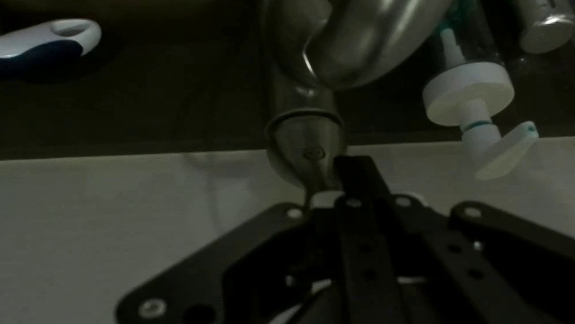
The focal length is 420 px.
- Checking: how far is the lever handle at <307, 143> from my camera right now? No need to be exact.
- Approximately 0.24m
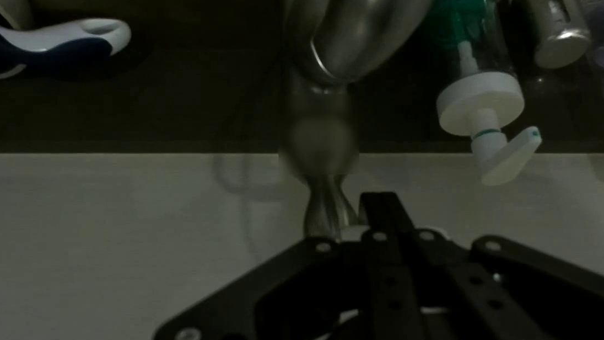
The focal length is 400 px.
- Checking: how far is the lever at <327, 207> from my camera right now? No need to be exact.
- Approximately 0.22m
